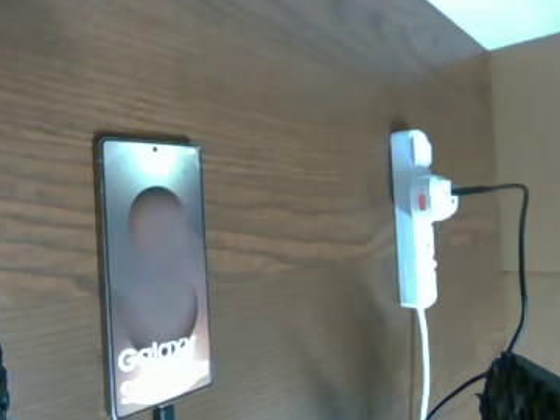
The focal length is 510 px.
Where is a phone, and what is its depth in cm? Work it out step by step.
Location: (151, 201)
Edges: (148, 140), (159, 403)
Size in the image = sqrt((159 - 148)^2 + (403 - 140)^2) = 263 px
Real size ≈ 16.0 cm
Distance from the camera = focal length * real size / size in the image = 510 * 16.0 / 263 = 31.0 cm
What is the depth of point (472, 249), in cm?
79.3
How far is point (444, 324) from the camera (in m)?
0.682
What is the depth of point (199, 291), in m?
0.336
